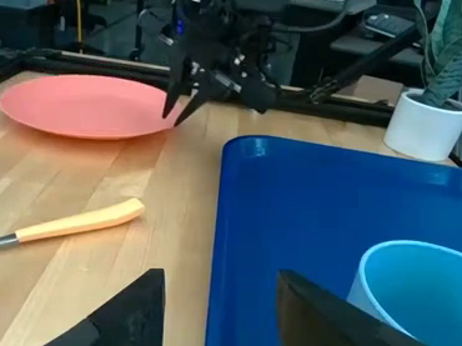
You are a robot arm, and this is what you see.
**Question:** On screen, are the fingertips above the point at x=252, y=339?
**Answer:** yes

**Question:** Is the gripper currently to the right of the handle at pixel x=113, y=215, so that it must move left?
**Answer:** yes

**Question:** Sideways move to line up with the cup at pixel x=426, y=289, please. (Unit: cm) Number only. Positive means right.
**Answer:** 11.3

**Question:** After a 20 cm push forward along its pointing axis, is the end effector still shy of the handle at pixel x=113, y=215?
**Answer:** yes

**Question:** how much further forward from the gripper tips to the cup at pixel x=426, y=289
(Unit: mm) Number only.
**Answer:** 82

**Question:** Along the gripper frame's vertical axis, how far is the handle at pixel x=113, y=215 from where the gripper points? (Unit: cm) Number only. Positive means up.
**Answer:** -6.3

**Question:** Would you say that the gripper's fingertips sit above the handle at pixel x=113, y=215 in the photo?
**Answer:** no

